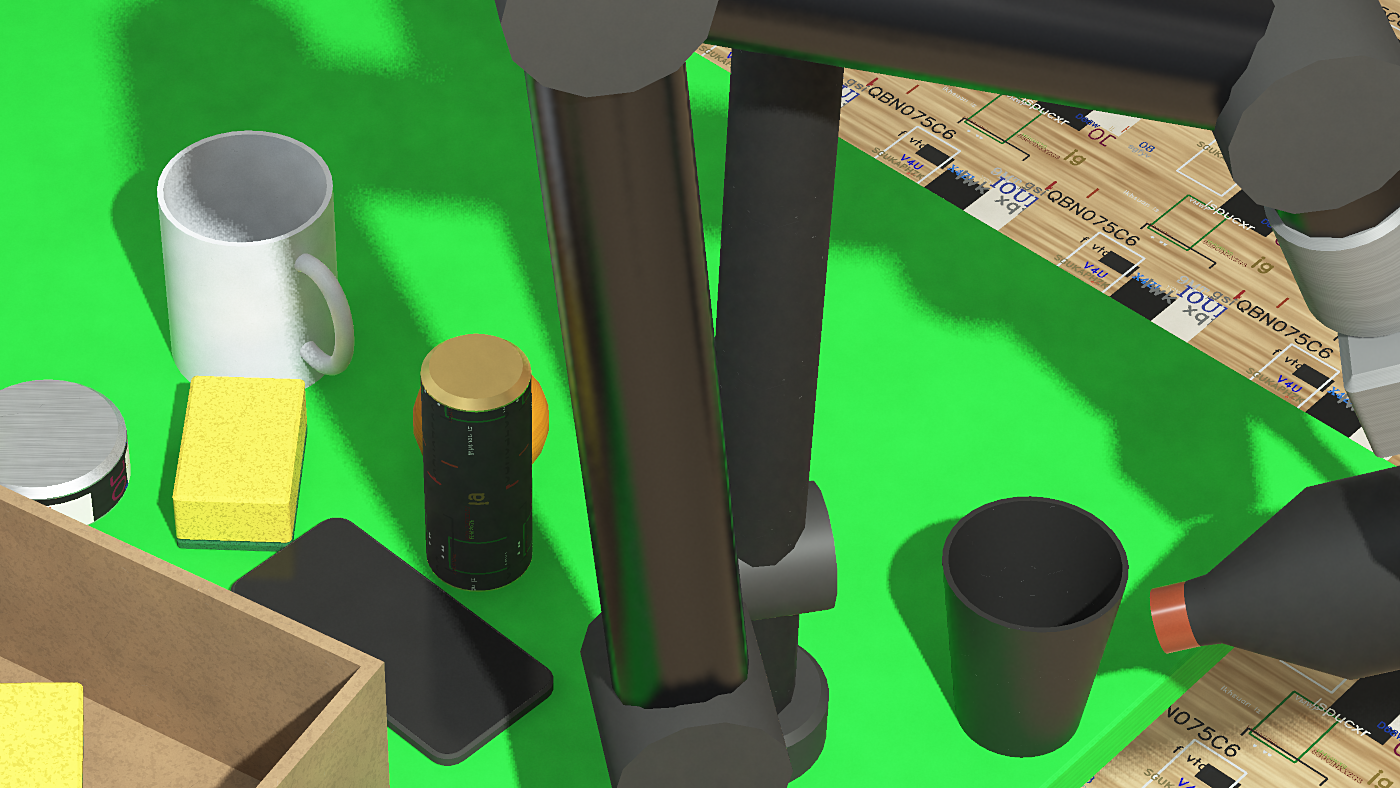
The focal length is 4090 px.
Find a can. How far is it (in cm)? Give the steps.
Location: (477, 461)
Edges: (423, 463), (531, 462)
Apparent size = √((531 − 423)² + (463 − 462)²) = 108 px
Physical size ≈ 5.2 cm
Distance from the camera = focal length × physical size / apparent size = 4090 × 5.2 / 108 = 196.9 cm
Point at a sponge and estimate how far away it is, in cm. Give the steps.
Location: (240, 463)
Edges: (178, 461), (302, 466)
Apparent size = √((302 − 178)² + (466 − 461)²) = 124 px
Physical size ≈ 6.2 cm
Distance from the camera = focal length × physical size / apparent size = 4090 × 6.2 / 124 = 204.5 cm
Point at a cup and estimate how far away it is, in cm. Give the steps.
Location: (1028, 586)
Edges: (976, 742), (1056, 500)
Apparent size = √((1056 − 976)² + (742 − 500)²) = 255 px
Physical size ≈ 12.4 cm
Distance from the camera = focal length × physical size / apparent size = 4090 × 12.4 / 255 = 198.9 cm
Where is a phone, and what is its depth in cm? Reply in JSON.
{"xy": [408, 629], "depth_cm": 200.2}
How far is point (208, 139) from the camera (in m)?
2.11
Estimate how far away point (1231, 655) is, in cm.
304.3
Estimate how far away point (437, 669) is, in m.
1.98
